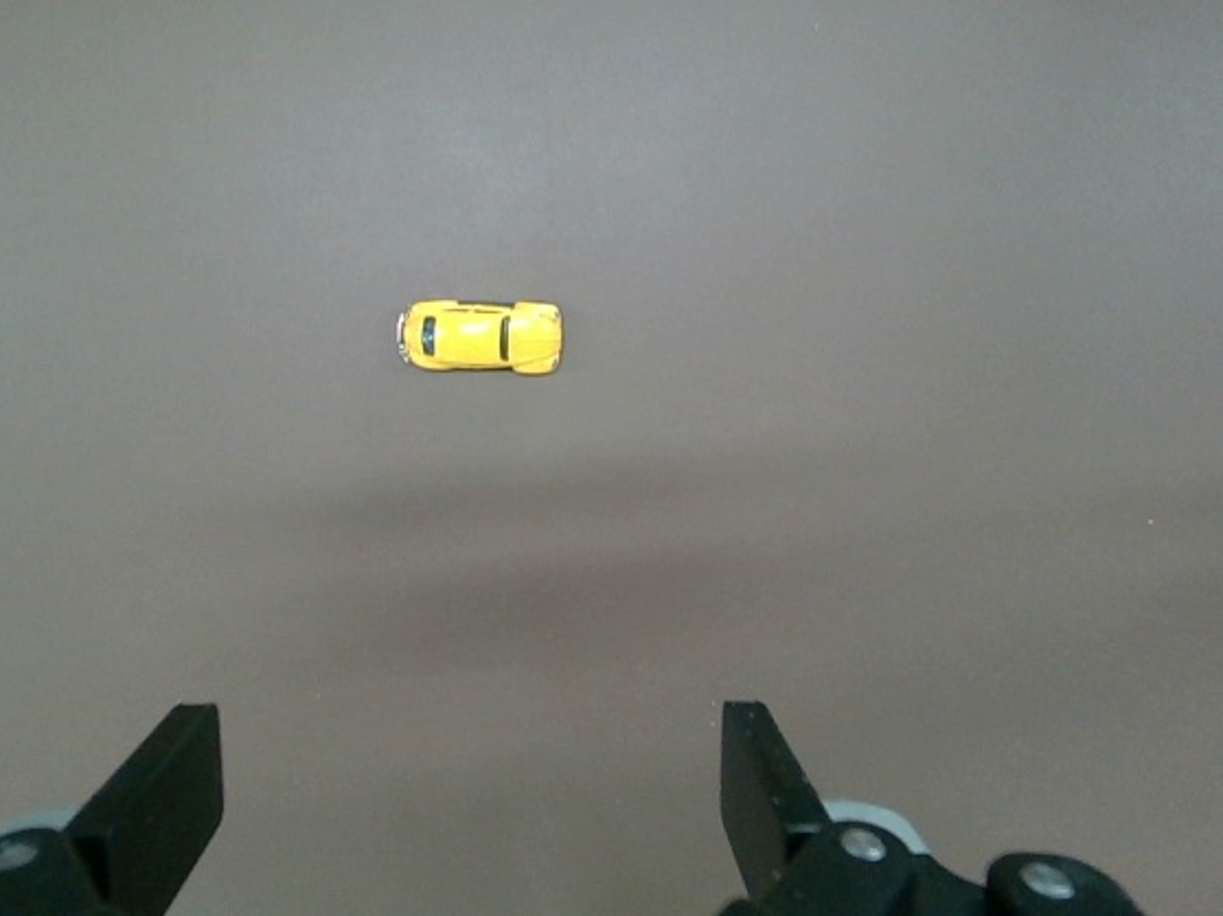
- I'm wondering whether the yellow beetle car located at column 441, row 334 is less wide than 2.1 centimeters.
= No.
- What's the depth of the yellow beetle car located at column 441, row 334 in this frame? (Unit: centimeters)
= 55.9
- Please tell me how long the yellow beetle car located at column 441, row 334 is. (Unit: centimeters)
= 11.0
